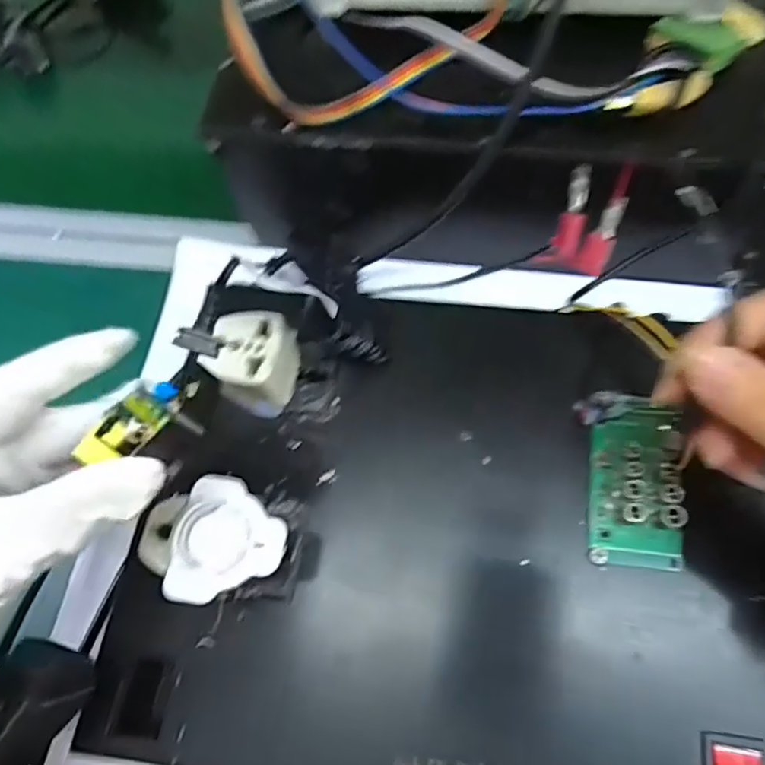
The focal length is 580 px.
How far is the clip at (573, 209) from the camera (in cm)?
23.2
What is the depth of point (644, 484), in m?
0.255
